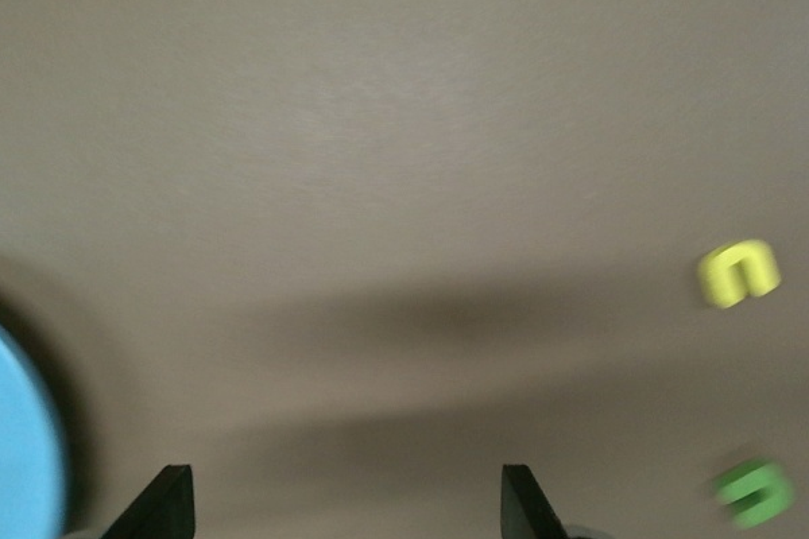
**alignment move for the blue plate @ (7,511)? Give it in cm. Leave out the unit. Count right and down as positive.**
(-16.9, +5.6)

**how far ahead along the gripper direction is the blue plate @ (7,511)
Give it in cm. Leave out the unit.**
7.8

